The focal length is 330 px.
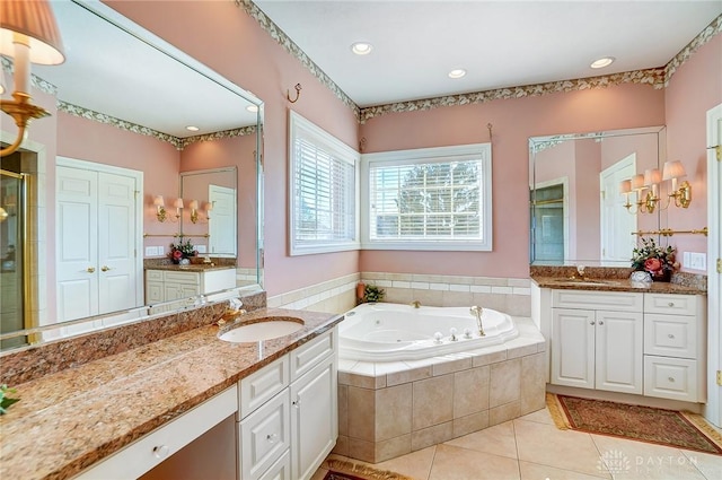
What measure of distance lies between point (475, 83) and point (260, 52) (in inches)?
78.6

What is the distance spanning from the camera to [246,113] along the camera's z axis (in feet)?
6.74

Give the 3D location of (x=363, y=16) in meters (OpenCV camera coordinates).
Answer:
(0.02, -1.46, 2.16)

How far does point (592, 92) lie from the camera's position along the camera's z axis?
304 centimetres

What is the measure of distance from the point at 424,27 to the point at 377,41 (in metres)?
0.36

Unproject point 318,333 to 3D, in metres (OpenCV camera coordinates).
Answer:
(-0.21, 0.47, 1.68)

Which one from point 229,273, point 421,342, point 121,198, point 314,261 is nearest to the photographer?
point 121,198

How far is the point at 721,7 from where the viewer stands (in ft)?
6.97

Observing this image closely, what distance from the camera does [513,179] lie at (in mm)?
3248

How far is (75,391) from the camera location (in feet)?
3.19

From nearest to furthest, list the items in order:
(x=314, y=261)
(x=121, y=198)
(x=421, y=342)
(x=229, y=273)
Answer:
(x=121, y=198)
(x=229, y=273)
(x=421, y=342)
(x=314, y=261)

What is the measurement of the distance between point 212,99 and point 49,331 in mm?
1329

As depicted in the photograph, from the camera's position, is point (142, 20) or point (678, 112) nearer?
point (142, 20)

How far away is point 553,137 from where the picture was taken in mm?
3145

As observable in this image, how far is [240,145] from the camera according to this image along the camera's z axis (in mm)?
2037

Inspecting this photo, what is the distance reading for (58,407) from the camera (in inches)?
34.9

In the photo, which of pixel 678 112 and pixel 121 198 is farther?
pixel 678 112

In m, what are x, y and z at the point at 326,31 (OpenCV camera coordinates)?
(-0.24, -1.47, 2.33)

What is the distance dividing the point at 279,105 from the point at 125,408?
2.04 meters

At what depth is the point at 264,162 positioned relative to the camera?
2.19m

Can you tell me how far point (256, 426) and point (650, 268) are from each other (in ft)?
10.5

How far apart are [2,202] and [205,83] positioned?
3.60ft

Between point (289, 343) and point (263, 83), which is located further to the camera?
point (263, 83)
